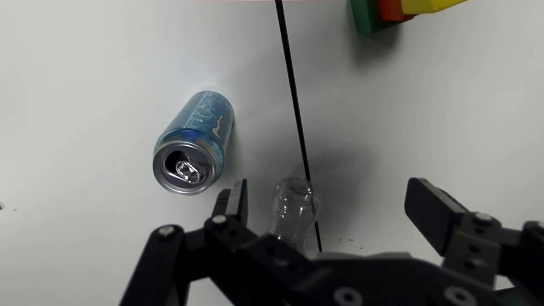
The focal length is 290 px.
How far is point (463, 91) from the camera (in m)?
0.41
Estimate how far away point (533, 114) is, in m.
0.42
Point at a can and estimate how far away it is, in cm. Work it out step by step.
Position in the image: (191, 145)
Edge pixels: (161, 135), (226, 149)
Span in the image = sqrt((226 - 161)**2 + (149 - 135)**2) = 66 px
Real span ~ 5.9 cm
Depth = focal length * real span / span in the image = 290 * 5.9 / 66 = 25.9 cm
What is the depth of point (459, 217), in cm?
12.0
